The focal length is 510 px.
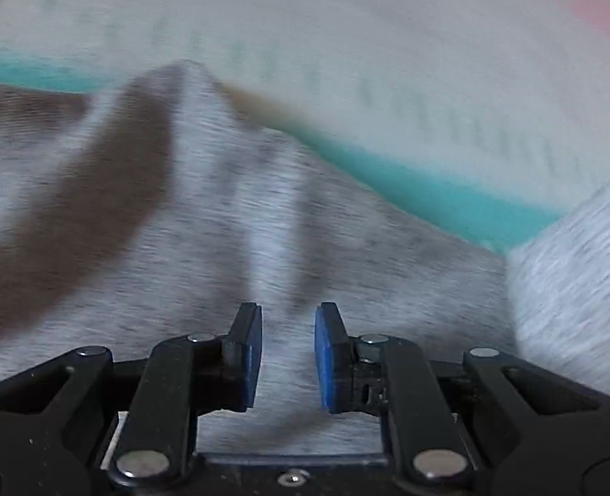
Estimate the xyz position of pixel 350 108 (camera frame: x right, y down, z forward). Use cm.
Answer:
(2.3, -6.9, 24.7)

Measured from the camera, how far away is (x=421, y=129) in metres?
0.262

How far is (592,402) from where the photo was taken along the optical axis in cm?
7.7

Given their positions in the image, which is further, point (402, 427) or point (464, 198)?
point (464, 198)

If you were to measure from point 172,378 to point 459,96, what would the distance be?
253 millimetres

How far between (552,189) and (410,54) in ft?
0.398

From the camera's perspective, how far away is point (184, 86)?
0.197m

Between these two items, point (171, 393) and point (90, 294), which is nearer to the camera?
point (171, 393)

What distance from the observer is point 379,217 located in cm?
20.9

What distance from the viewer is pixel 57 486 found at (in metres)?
0.056

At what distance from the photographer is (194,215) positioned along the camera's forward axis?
0.187m

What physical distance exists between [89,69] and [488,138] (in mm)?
221

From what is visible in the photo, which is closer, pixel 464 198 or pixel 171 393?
pixel 171 393

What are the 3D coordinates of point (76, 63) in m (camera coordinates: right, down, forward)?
(-0.101, -0.079, 0.197)

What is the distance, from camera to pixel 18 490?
0.054m

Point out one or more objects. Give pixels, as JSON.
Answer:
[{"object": "teal band", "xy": [423, 176]}]

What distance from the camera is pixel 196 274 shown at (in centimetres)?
18.0

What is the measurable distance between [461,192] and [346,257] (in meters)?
0.095
